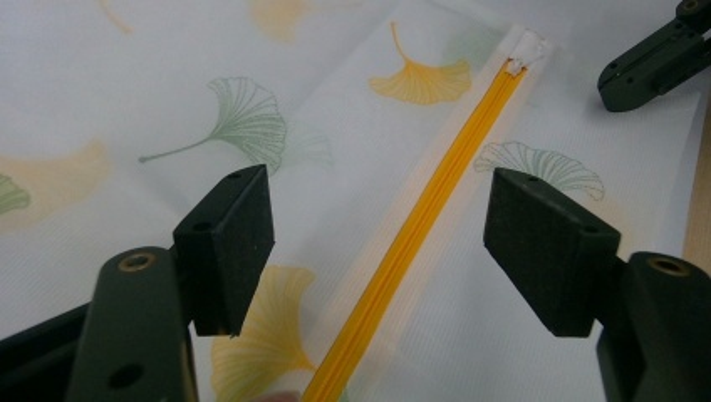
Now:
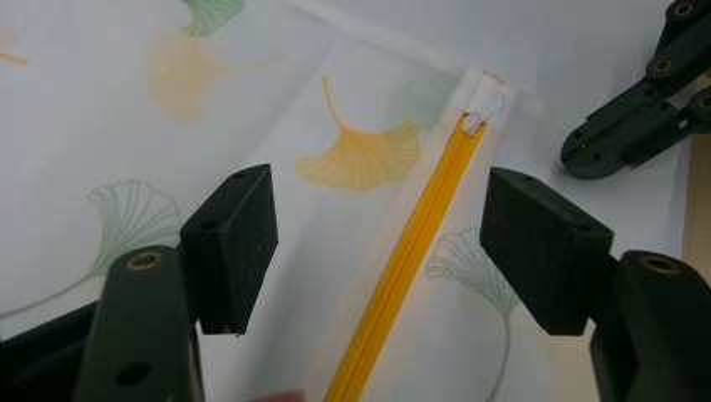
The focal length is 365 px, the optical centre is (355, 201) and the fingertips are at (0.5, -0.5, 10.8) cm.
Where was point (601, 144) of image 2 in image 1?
[634, 71]
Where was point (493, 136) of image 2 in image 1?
[533, 78]
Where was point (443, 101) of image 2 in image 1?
[491, 48]
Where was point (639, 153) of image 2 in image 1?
[668, 79]
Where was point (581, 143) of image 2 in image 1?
[616, 71]
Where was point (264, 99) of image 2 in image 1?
[343, 34]
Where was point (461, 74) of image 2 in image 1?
[507, 29]
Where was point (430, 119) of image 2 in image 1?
[479, 61]
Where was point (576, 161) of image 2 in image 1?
[611, 88]
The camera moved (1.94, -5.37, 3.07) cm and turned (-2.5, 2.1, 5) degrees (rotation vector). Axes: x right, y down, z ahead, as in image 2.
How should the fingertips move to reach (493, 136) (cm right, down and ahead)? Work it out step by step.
In image 1: (533, 78)
Lens distortion: small
Corrected for the turn = (533, 78) rotated by (2.5, -2.1, -5) degrees = (508, 48)
Parallax in y = 48 - 136 = -88 px
Pixels from centre = 48 - 201 = -153 px
Depth = (focal length * move down - pixels from centre * move ahead) / parallax = (365 * (-5.37) - (-153) * 3.07) / (-88) = (-1960.05 - (-469.71)) / (-88) = -1490.34 / (-88) = 16.9 cm
Right of the camera = (x - centre x) * depth / focal length = (493 - 355) * 16.9 / 365 = 6.4 cm
Down from the camera = (y - centre y) * depth / focal length = (136 - 201) * 16.9 / 365 = -3.0 cm
From the fingertips = (right, down, depth) - fingertips = (6.4, -3.0, 16.9) - (0.5, -0.5, 10.8) = (5.9, -2.5, 6.1) cm
Between the fingers? no
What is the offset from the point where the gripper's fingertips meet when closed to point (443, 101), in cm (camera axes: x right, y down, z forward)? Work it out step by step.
In image 1: (491, 48)
Lens distortion: small
Corrected for the turn = (491, 48) rotated by (2.5, -2.1, -5) degrees = (464, 20)
Parallax in y = 20 - 101 = -81 px
Pixels from centre = 20 - 201 = -181 px
Depth = (focal length * move down - pixels from centre * move ahead) / parallax = (365 * (-5.37) - (-181) * 3.07) / (-81) = (-1960.05 - (-555.67)) / (-81) = -1404.38 / (-81) = 17.3 cm
Right of the camera = (x - centre x) * depth / focal length = (443 - 355) * 17.3 / 365 = 4.2 cm
Down from the camera = (y - centre y) * depth / focal length = (101 - 201) * 17.3 / 365 = -4.7 cm
From the fingertips = (right, down, depth) - fingertips = (4.2, -4.7, 17.3) - (0.5, -0.5, 10.8) = (3.7, -4.2, 6.5) cm
Between the fingers? no
